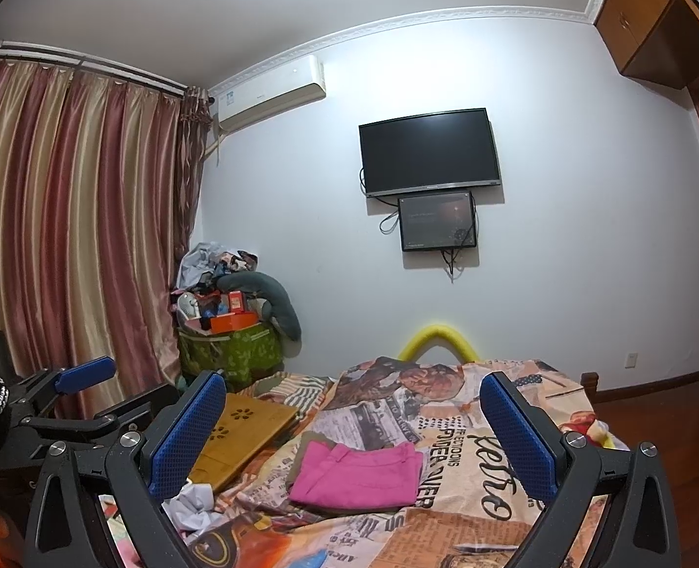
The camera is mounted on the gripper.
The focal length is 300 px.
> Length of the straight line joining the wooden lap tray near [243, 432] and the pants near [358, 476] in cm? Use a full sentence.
Going straight from the wooden lap tray near [243, 432] to the pants near [358, 476] covers 44 cm.
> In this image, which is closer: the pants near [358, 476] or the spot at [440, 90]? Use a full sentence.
Looking at the pants near [358, 476] and the spot at [440, 90], the camera sits closer to the pants near [358, 476].
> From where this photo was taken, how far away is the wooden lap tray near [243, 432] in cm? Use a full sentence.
The range from the camera to the wooden lap tray near [243, 432] is 79 cm.
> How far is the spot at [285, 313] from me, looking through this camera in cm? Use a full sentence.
From the look of it, the spot at [285, 313] is 182 cm from the camera.
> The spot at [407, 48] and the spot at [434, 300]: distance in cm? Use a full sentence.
The vector from the spot at [407, 48] to the spot at [434, 300] has a length of 158 cm.
